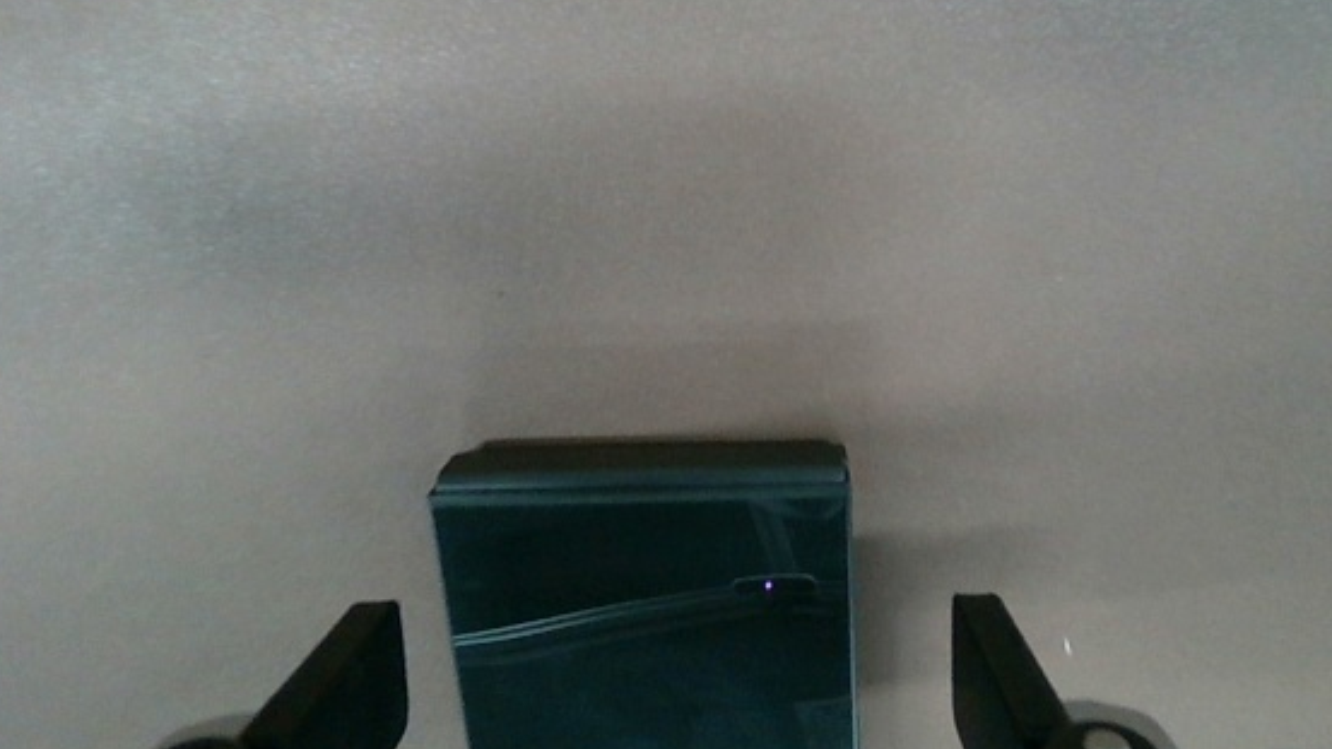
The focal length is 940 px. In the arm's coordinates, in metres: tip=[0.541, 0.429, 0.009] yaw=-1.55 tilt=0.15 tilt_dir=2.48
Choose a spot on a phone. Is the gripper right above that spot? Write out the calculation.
Phone: pixel (639, 730)
Where the gripper would land: (678, 615)
Offset right in the picture ≈ -0.006 m
Offset up in the picture ≈ -0.018 m
Picture right, in the arm's axes = (cos(yaw), sin(yaw)) = (cos(-1.55), sin(-1.55)) = (0.021, -1.000)
Picture up, in the arm's axes = (-sin(yaw), cos(yaw)) = (1.000, 0.021)
Move = offset right * picture right + offset up * picture up = -0.006 * (0.021, -1.000) + (-0.018) * (1.000, 0.021) = (-0.018, 0.006) m
New position = tip + move = (0.541, 0.429) + (-0.018, 0.006) = (0.523, 0.435) m
Distance to move = sqrt((-0.018)^2 + 0.006^2) = 0.019 m
Lined up (within 0.02 m)? 0.019 < 0.02, so yes
